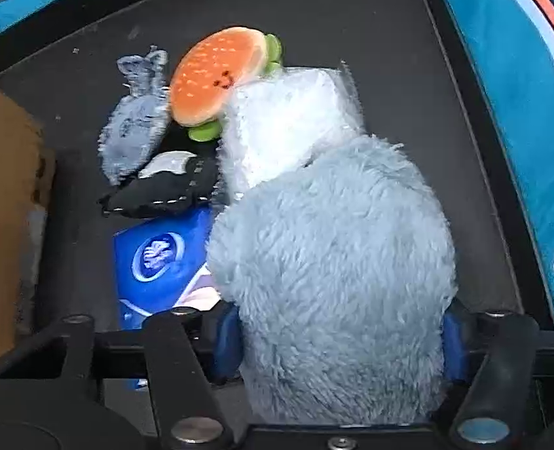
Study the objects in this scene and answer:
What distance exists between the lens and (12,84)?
34.2 cm

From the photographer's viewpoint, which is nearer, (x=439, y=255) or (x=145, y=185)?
(x=439, y=255)

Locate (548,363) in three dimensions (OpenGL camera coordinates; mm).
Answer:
(52, -29, -83)

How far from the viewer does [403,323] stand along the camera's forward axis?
0.109 metres

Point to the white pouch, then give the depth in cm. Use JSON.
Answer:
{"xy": [288, 126], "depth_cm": 18.2}

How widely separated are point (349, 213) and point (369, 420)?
0.167ft

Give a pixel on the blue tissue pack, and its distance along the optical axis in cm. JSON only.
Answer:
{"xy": [157, 264], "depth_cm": 19.7}

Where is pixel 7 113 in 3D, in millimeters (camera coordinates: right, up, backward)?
(-147, 55, -230)

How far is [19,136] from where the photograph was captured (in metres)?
0.237

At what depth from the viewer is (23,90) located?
0.331 metres

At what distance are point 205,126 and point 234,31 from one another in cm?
5.0

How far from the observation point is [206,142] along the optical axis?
0.231m

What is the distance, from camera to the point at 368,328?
0.109m

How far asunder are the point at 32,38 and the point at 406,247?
13.84 inches

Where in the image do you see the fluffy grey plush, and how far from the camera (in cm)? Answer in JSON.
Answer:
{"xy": [334, 264], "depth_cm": 11.2}

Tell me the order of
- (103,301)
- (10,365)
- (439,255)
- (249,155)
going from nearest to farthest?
(10,365), (439,255), (249,155), (103,301)

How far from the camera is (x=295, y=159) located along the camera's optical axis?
175 mm

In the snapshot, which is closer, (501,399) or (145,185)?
(501,399)

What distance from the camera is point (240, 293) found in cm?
11.8

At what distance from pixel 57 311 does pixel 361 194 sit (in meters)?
0.189
